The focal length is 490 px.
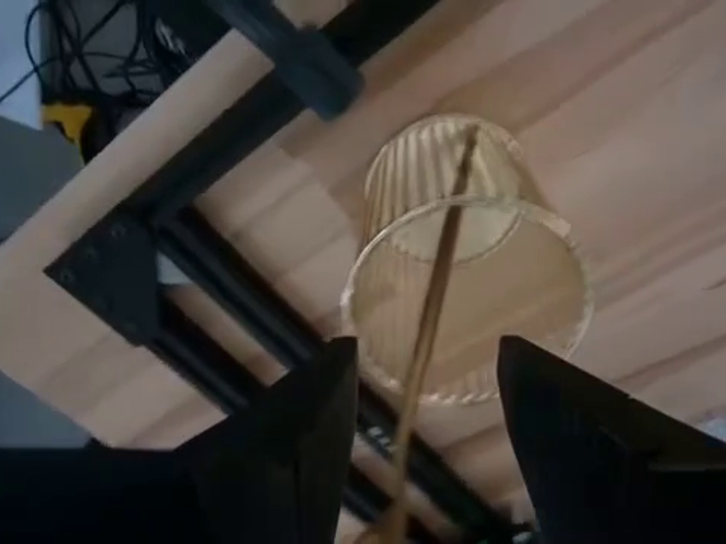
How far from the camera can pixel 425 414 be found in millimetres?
317

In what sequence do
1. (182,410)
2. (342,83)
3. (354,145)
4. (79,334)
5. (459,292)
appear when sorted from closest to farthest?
1. (342,83)
2. (354,145)
3. (459,292)
4. (79,334)
5. (182,410)

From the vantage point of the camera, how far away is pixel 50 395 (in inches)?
12.97

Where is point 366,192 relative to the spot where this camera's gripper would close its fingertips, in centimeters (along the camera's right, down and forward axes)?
(-1.5, -5.8, 12.9)

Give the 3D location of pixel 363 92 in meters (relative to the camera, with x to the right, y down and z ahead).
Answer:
(0.001, -0.080, 0.219)

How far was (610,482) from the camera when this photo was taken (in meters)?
0.062

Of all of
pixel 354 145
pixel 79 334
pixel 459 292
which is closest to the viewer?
pixel 354 145

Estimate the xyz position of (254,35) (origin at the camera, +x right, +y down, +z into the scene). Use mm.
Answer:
(-37, -83, 174)

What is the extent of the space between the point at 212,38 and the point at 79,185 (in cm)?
10.3

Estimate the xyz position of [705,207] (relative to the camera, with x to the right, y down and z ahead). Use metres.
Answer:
(0.171, -0.032, 0.232)

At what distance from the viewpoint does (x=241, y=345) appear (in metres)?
0.296

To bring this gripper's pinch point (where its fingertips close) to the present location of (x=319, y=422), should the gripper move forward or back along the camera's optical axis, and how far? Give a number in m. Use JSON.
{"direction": "back", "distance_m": 0.040}

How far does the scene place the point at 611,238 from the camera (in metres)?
0.244

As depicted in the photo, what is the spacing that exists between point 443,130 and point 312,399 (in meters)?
0.169

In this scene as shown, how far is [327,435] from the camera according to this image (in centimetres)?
7.3

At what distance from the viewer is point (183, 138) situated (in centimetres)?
23.0

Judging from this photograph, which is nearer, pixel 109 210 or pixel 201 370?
pixel 109 210

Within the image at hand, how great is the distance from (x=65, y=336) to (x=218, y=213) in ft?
0.439

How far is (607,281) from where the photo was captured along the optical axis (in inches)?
10.12

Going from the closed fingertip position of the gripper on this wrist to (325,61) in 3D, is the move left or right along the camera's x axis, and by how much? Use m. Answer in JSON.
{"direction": "left", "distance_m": 0.031}

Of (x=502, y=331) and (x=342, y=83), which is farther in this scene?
(x=502, y=331)

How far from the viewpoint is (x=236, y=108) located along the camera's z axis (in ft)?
0.678

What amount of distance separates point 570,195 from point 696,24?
0.278 ft

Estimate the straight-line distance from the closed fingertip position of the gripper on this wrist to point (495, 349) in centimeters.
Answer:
18.7

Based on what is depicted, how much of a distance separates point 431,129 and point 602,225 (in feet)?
0.334

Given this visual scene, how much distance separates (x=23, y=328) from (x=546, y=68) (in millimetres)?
319

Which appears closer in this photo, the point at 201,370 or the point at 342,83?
the point at 342,83
